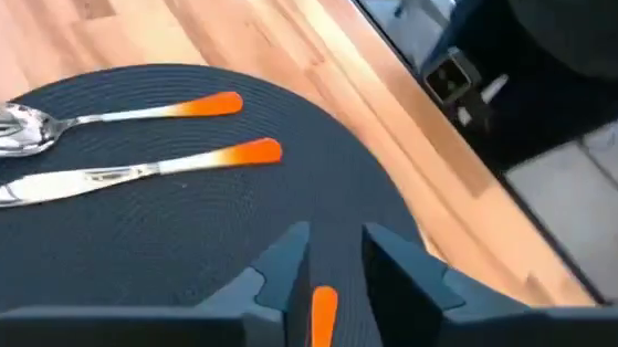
Could you estimate how far the spot at pixel (297, 293) is from the camera?
Answer: ~6.6 cm
Which one is deeper in the image, the spot at pixel (29, 153) or the spot at pixel (356, 137)?
Answer: the spot at pixel (356, 137)
Estimate how far the spot at pixel (332, 136) lies from the spot at pixel (356, 137) in the physical scene.
Answer: ~3.0 cm
What's the camera depth reading for the spot at pixel (332, 136)?
Answer: ~37.9 cm
Which is closer to where the photo was taken from, the spot at pixel (291, 146) or the spot at pixel (411, 84)?
Answer: the spot at pixel (291, 146)
depth of the spot at pixel (420, 129)
Answer: ~44.4 cm
